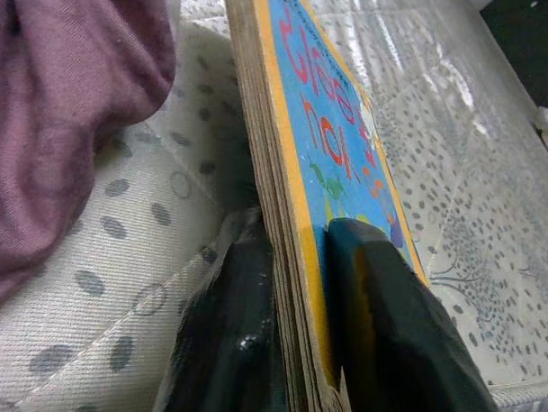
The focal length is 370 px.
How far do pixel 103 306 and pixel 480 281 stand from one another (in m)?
0.254

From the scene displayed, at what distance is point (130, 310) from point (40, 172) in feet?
0.163

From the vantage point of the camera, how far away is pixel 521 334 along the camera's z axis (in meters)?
0.265

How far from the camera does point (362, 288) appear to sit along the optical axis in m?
0.070

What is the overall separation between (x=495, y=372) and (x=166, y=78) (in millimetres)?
240

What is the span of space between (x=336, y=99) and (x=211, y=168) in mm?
79

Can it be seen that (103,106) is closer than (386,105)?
Yes

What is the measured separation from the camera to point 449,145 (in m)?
0.363

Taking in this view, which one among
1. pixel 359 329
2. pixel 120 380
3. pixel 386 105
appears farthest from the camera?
pixel 386 105

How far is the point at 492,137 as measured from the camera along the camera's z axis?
496mm

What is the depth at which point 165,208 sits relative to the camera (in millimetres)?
129

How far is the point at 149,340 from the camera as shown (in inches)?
4.17

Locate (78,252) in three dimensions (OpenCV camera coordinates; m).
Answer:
(-0.055, 0.013, 0.103)

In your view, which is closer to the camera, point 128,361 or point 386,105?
point 128,361

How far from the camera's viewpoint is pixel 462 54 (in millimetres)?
659

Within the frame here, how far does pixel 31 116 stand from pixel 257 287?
58 mm

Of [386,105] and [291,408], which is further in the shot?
[386,105]

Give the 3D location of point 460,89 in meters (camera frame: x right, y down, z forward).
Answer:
(0.259, -0.162, 0.510)

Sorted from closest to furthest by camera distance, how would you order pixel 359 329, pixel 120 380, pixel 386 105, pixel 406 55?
pixel 359 329
pixel 120 380
pixel 386 105
pixel 406 55

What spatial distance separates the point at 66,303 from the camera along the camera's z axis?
0.095 metres

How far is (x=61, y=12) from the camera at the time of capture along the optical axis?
0.261 ft

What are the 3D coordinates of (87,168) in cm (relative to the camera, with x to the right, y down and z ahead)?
(-4.2, -0.9, 8.4)
